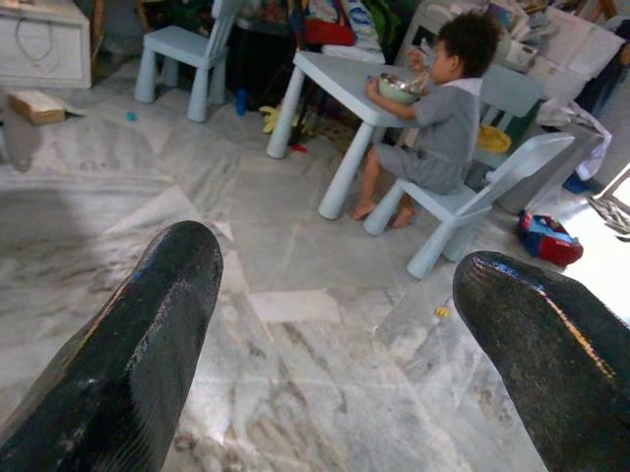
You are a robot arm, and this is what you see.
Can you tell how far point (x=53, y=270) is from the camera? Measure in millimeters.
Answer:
976 mm
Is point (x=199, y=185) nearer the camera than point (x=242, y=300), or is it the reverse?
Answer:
point (x=242, y=300)
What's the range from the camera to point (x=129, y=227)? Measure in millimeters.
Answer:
1150 mm
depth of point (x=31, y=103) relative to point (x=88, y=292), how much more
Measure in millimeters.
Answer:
352 mm
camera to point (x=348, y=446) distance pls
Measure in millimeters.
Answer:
923 mm
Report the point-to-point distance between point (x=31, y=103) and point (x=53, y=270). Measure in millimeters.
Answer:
702 mm
